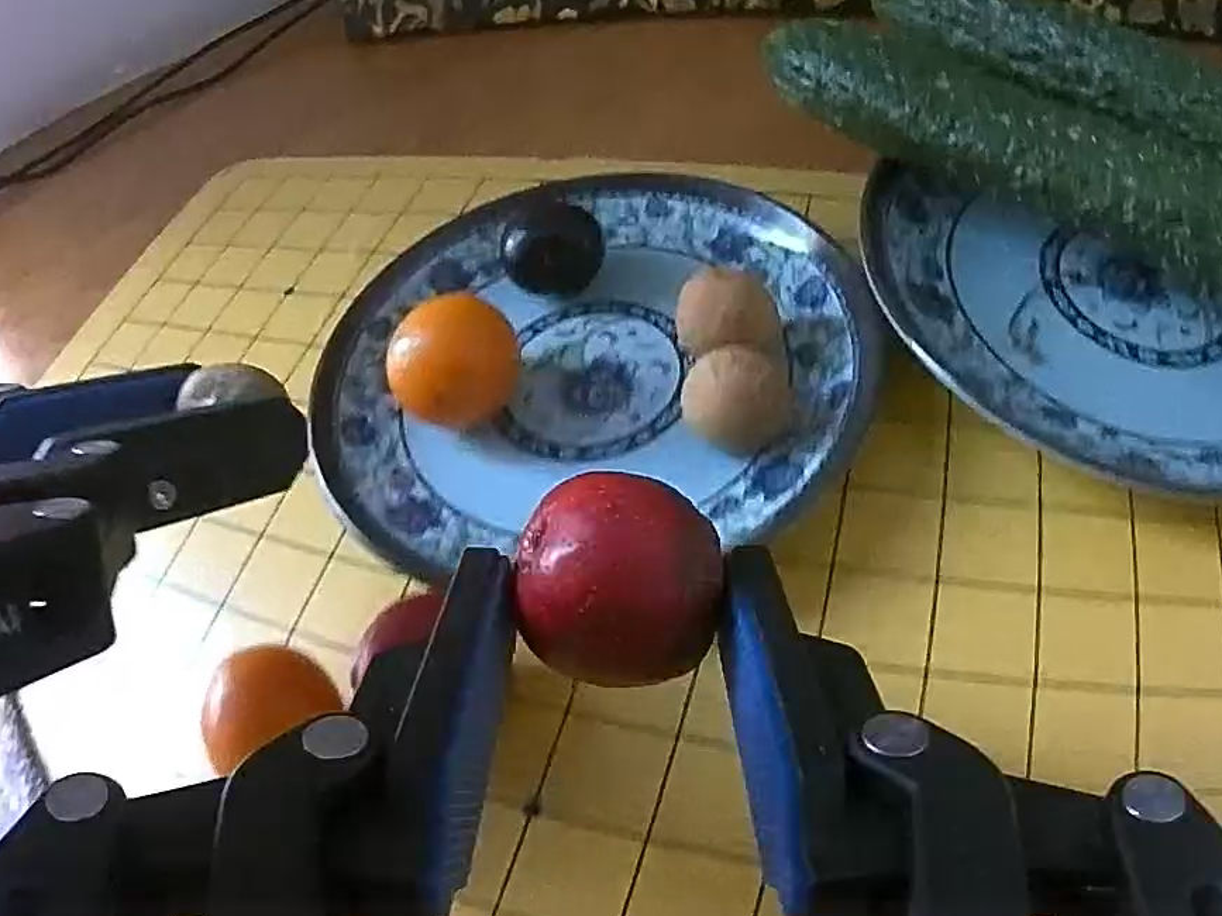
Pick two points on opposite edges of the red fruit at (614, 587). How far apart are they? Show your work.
True span ≈ 2.8 cm
Edge pixels: (594, 683), (638, 477)
Span in the image = sqrt((638 - 594)^2 + (683 - 477)^2) = 211 px
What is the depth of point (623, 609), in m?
0.104
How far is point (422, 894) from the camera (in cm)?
6.1
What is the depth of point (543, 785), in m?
0.158
